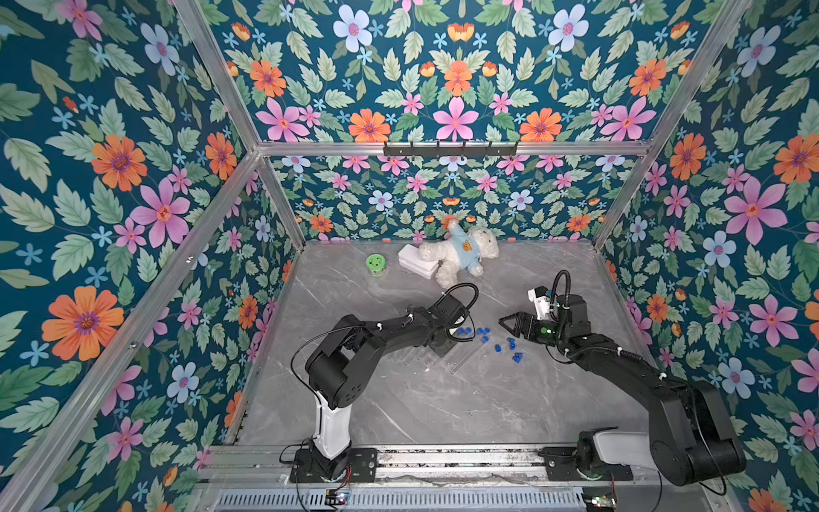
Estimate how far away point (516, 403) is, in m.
0.848
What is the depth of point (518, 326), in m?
0.785
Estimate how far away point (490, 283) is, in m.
1.112
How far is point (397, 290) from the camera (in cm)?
108.4
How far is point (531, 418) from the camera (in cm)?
82.6
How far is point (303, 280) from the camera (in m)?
1.114
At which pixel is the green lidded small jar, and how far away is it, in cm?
(376, 263), 109.6 cm
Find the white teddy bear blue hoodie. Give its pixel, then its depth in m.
(463, 248), 1.093 m
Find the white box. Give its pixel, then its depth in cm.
(409, 256), 112.2 cm
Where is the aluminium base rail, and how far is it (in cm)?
(219, 463), 77.1 cm
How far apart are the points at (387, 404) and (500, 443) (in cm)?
31.1
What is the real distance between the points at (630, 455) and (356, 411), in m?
0.627
